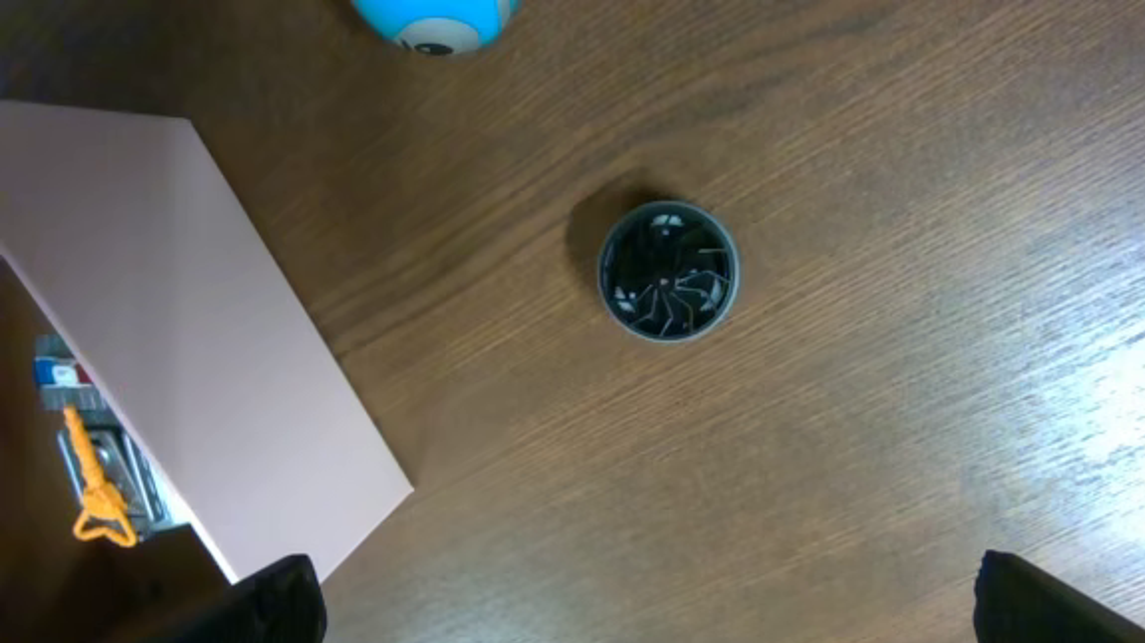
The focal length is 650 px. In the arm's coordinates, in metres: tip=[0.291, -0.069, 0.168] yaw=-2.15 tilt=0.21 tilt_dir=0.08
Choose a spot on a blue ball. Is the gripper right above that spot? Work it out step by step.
Blue ball: pixel (449, 30)
Where the gripper would land: (687, 341)
Error right in the image ≈ -0.077 m
Error up in the image ≈ 0.105 m
Image right, in the arm's axes = (cos(yaw), sin(yaw)) = (cos(-2.15), sin(-2.15)) = (-0.547, -0.837)
Image up, in the arm's axes = (-sin(yaw), cos(yaw)) = (0.837, -0.547)
Move = error right × image right + error up × image up = -0.077 × (-0.547, -0.837) + 0.105 × (0.837, -0.547) = (0.130, 0.007) m
New position = tip + move = (0.291, -0.069) + (0.130, 0.007) = (0.421, -0.062) m
Distance to move = √(0.130² + 0.007²) = 0.130 m
Lined up (within 0.02 m)? 0.130 ≥ 0.02, so no
